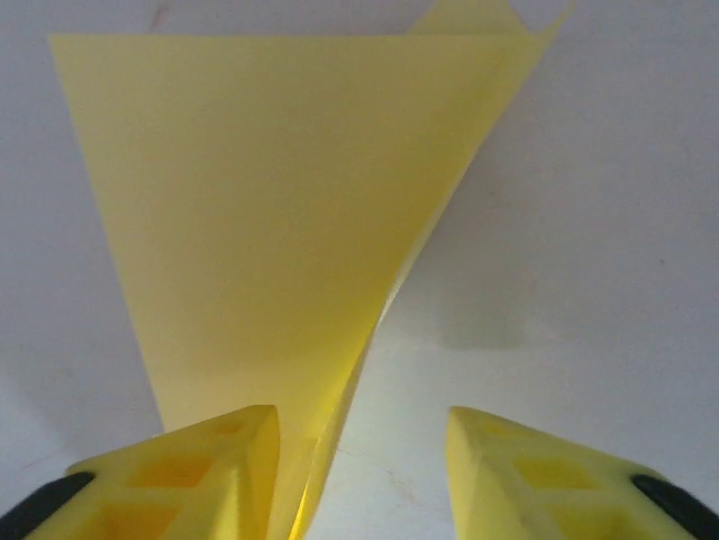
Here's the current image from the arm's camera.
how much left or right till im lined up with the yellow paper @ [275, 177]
0.020m to the left
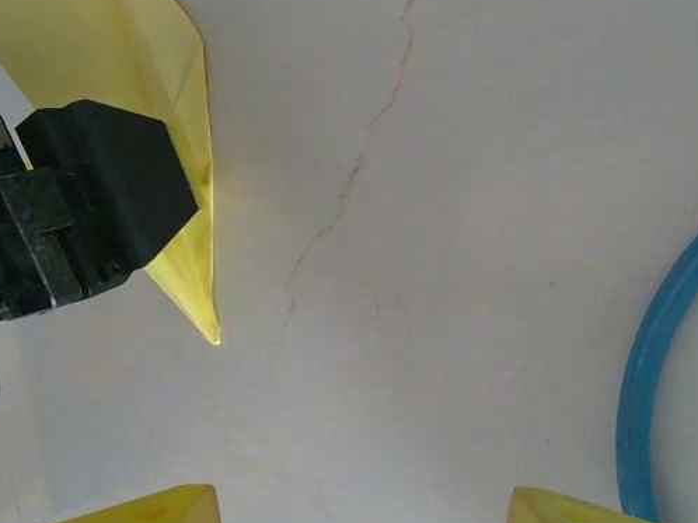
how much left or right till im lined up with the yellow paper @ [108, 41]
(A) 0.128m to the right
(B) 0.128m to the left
B
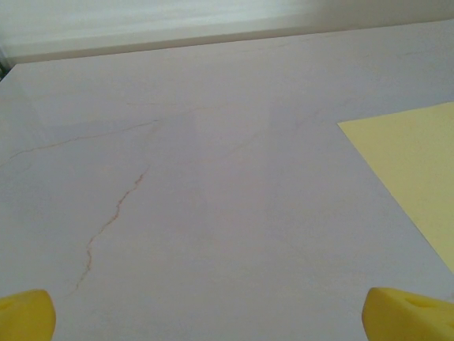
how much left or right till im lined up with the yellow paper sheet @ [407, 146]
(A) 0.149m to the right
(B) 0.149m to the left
A
